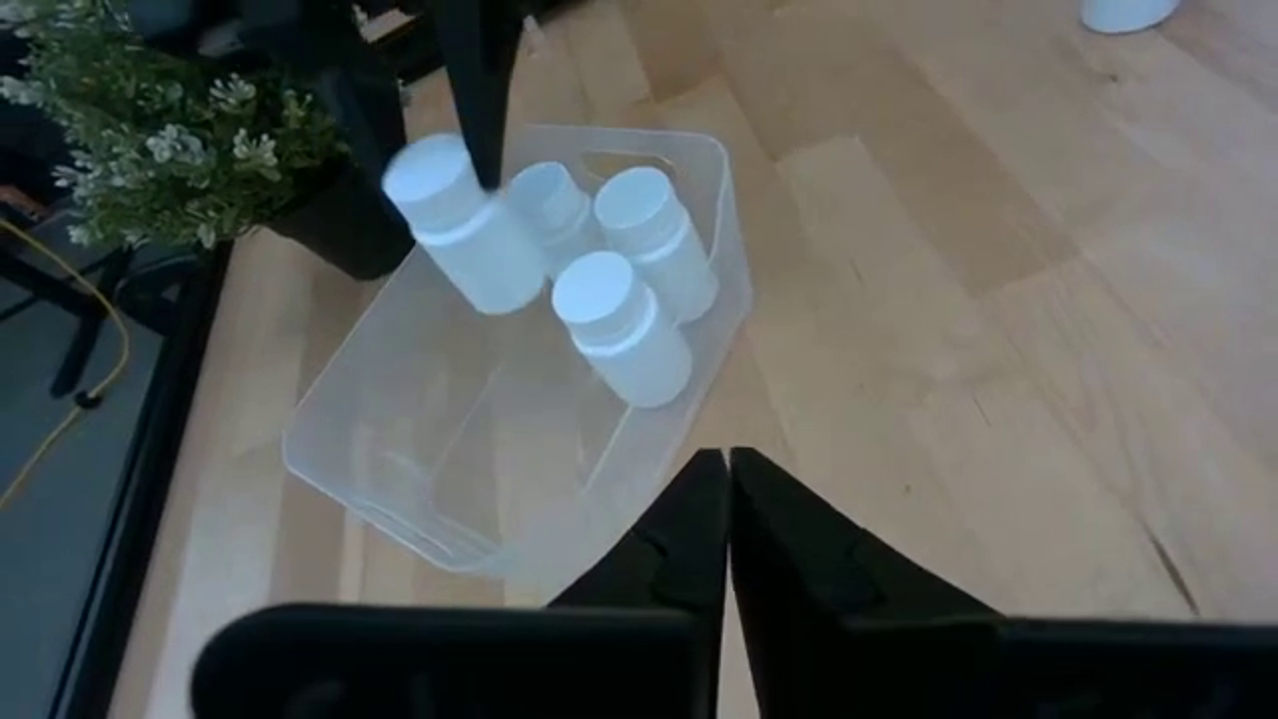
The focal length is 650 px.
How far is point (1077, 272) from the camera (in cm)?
26.2
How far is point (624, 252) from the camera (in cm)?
28.5
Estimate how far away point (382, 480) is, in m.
0.344
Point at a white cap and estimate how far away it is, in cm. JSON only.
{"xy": [432, 188], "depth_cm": 23.5}
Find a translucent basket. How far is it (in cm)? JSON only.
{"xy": [464, 432], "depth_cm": 34.2}
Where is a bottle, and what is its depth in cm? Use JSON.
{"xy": [468, 230], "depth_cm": 24.5}
